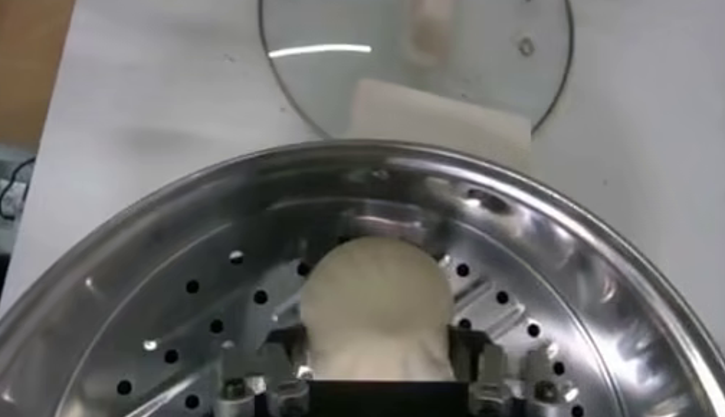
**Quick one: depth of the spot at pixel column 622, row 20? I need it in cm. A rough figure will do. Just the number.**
46

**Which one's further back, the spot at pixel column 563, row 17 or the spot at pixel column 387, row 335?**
spot at pixel column 563, row 17

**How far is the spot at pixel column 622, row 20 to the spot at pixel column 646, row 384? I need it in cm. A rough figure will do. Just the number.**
38

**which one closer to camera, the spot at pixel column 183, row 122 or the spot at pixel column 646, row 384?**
spot at pixel column 646, row 384

